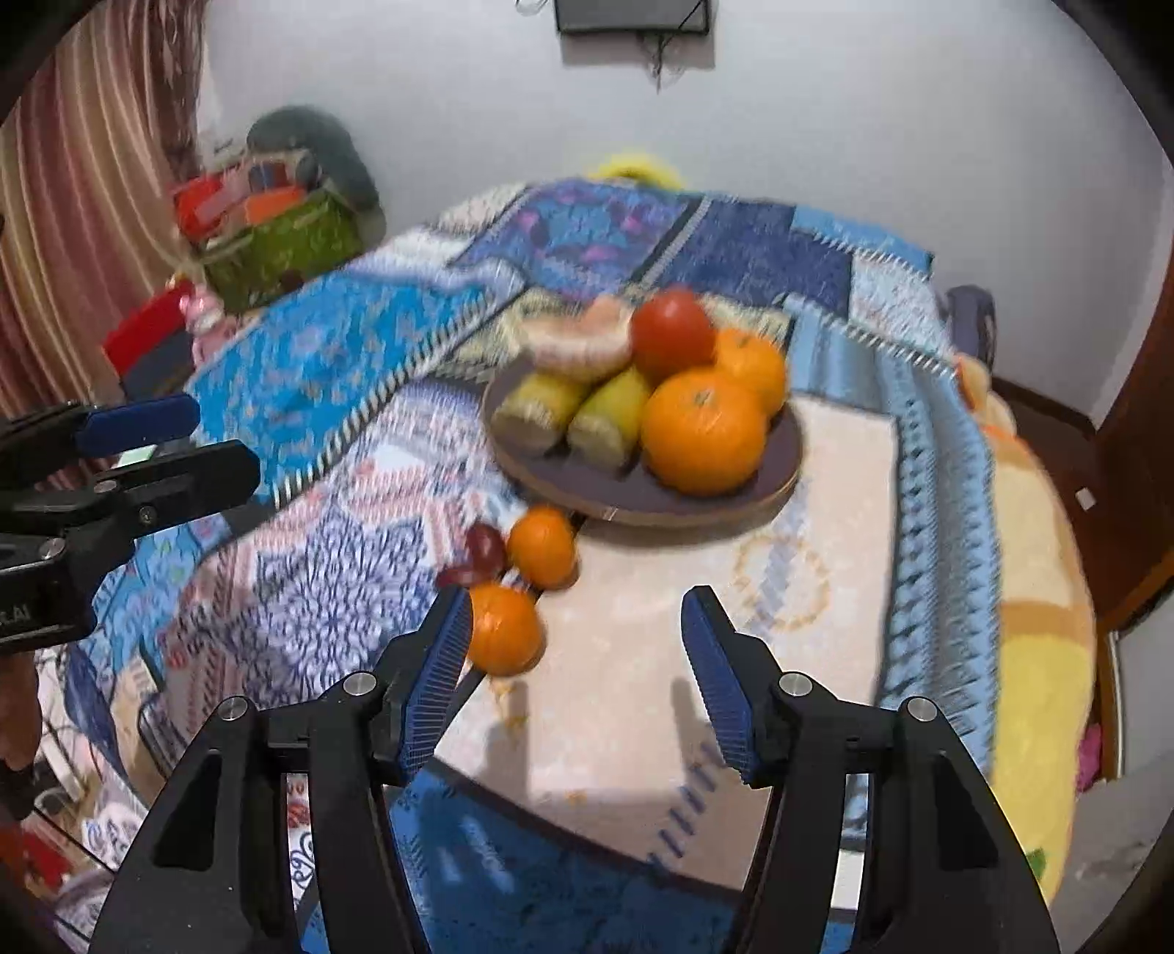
**Looking at the orange seen at [703, 425], how wide is it in centimetres?**
approx. 6 cm

**Along the viewing direction, how far away is the brown plate in centimetres?**
approx. 23 cm

